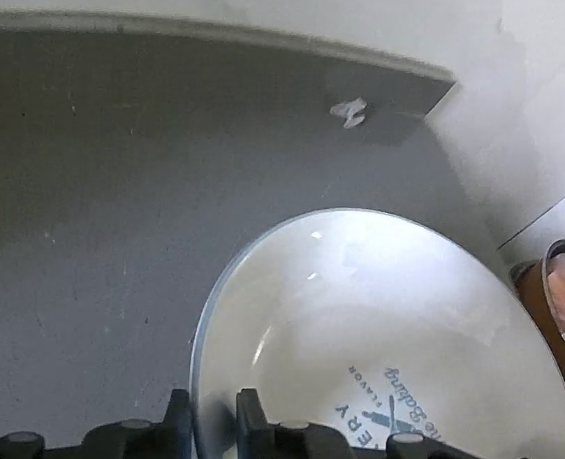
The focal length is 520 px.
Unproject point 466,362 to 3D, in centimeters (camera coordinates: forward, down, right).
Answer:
(21.4, 5.7, 8.2)

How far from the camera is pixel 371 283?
0.689 feet

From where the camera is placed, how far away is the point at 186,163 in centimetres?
31.2

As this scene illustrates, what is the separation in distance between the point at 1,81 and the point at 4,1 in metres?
0.05

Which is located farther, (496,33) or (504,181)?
(504,181)

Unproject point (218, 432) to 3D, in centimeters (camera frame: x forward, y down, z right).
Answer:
(14.0, 5.8, -1.7)

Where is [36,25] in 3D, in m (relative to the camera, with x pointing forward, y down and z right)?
(0.258, -0.120, -0.136)

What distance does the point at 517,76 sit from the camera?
0.49 meters

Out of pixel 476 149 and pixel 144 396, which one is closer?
pixel 144 396

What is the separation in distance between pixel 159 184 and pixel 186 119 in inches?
2.34

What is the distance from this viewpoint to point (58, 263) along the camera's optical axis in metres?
0.24

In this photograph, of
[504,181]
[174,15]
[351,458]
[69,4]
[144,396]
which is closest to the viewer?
[351,458]

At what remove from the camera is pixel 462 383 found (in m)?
0.21

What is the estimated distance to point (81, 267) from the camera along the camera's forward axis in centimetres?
24.6

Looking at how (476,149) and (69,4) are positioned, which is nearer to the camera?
(69,4)

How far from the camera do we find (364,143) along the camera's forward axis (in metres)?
0.40

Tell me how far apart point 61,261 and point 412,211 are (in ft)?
0.83

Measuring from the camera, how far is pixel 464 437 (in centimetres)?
20.1

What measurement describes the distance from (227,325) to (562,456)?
0.524 feet

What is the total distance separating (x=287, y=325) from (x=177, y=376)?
80 mm

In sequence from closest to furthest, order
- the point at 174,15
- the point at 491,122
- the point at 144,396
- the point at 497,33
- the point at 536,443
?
1. the point at 536,443
2. the point at 144,396
3. the point at 174,15
4. the point at 497,33
5. the point at 491,122

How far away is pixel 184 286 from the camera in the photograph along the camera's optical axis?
26.6 cm

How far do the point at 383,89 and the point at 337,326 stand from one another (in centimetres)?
27.4
